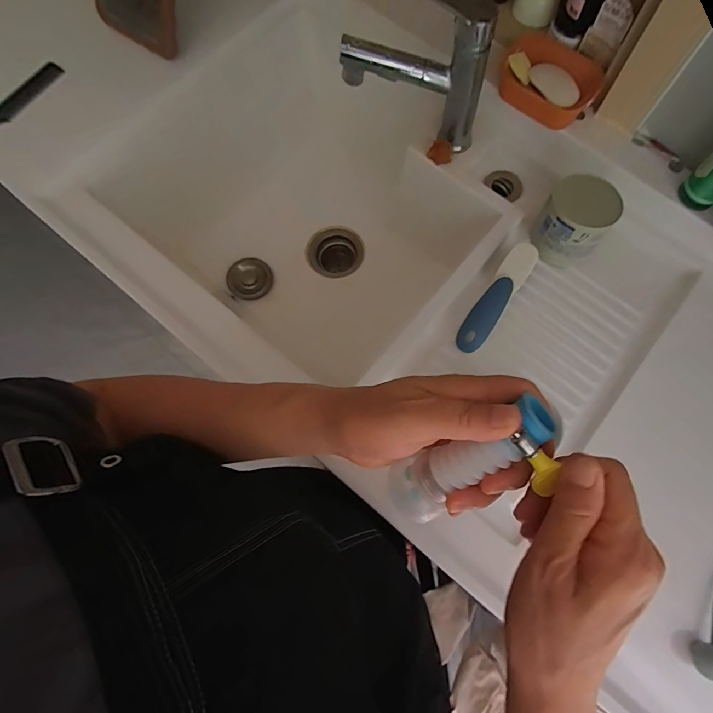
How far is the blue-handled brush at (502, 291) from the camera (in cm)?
52.3
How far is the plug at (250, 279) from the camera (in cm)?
74.5
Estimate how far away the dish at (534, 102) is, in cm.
54.4
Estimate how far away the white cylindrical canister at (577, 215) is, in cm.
52.5
